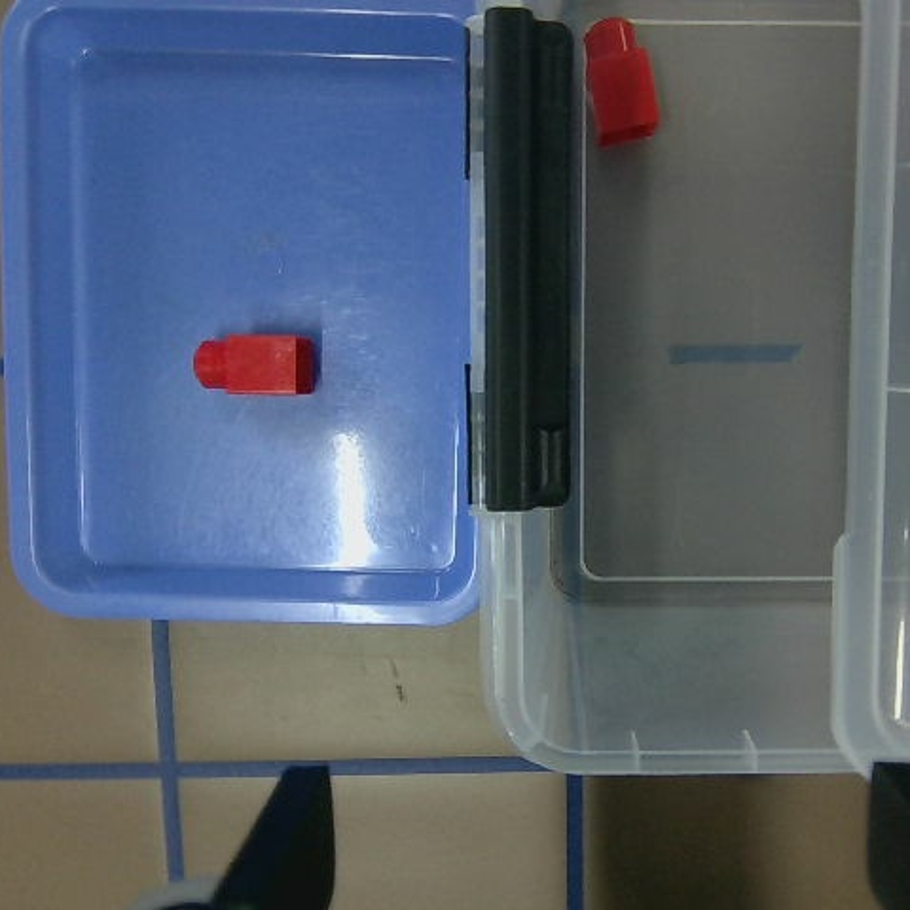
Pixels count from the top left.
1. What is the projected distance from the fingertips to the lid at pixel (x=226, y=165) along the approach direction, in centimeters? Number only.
34.3
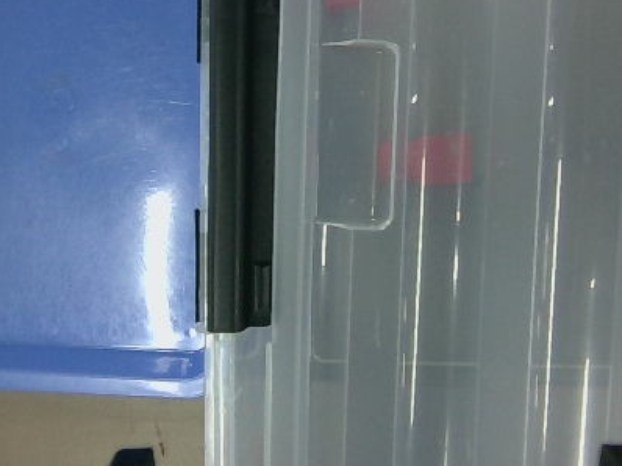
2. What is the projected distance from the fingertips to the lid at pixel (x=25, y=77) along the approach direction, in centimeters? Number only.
34.7
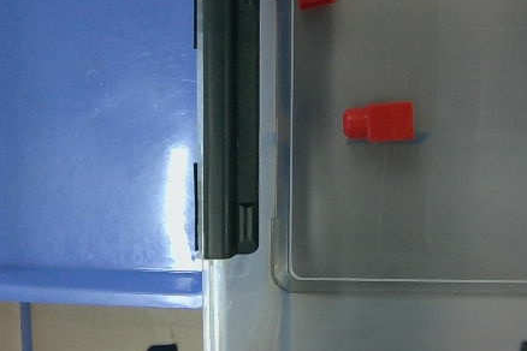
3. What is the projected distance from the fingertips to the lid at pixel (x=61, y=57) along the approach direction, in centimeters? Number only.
34.4
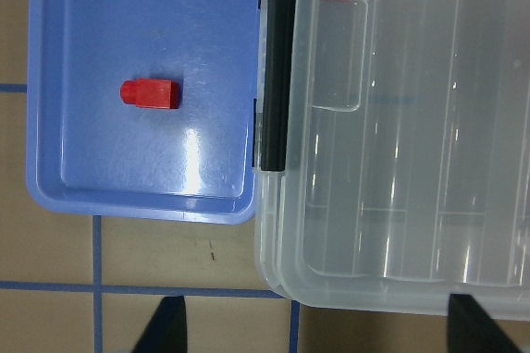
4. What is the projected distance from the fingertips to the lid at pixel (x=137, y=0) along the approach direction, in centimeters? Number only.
34.2
